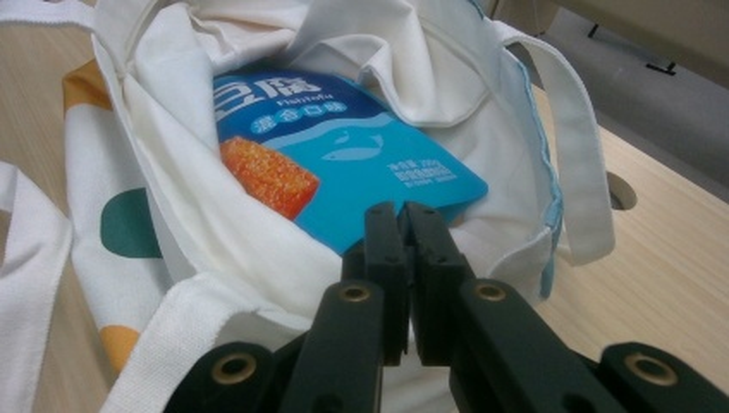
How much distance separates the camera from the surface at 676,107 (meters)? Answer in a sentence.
The surface at 676,107 is at a depth of 1.903 meters.
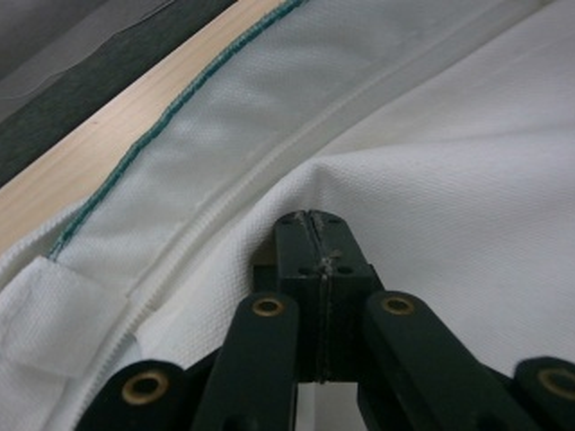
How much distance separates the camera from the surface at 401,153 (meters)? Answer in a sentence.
The surface at 401,153 is at a depth of 0.174 meters.
